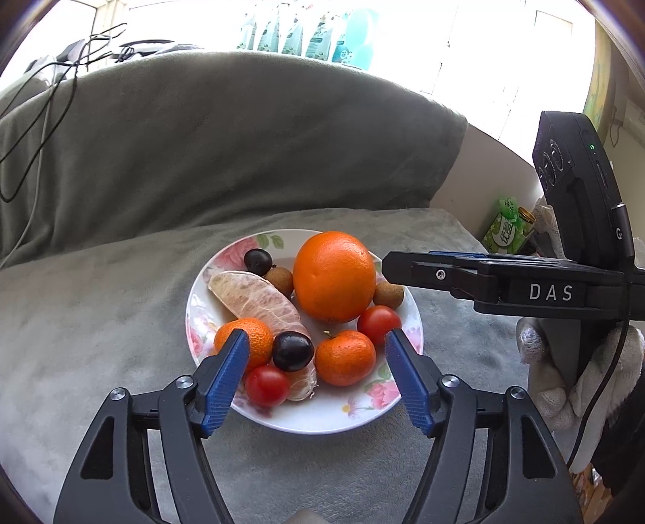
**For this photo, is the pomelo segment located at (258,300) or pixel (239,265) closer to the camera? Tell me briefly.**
The nearer one is the pomelo segment located at (258,300).

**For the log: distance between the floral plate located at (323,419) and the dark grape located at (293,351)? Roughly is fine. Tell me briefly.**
Roughly 5 centimeters.

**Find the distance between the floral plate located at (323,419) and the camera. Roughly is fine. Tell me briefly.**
Approximately 12 centimeters.

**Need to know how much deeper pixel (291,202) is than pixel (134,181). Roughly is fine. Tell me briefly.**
About 11 centimeters further away.

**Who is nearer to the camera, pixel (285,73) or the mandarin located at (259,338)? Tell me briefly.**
That's the mandarin located at (259,338).

